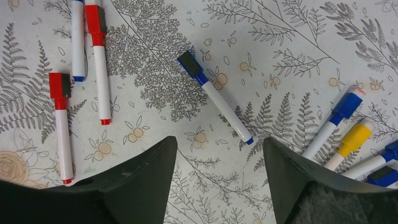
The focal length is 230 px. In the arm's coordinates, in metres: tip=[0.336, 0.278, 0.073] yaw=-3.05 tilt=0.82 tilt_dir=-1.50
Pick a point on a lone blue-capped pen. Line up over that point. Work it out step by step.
Lone blue-capped pen: pixel (216, 99)
Going straight down, the gripper lands at: (219, 129)
Gap right in the picture ≈ -0.002 m
Gap up in the picture ≈ 0.029 m
Picture right, in the arm's axes = (cos(yaw), sin(yaw)) = (cos(-3.05), sin(-3.05)) = (-0.996, -0.091)
Picture up, in the arm's axes = (-sin(yaw), cos(yaw)) = (0.091, -0.996)
Move = gap right × picture right + gap up × picture up = -0.002 × (-0.996, -0.091) + 0.029 × (0.091, -0.996) = (0.005, -0.029) m
Target = tip + move = (0.336, 0.278) + (0.005, -0.029) = (0.341, 0.249) m
Length of the move = √(0.005² + (-0.029)²) = 0.029 m
Lined up to begin with (within 0.02 m)? 0.029 ≥ 0.02, so no
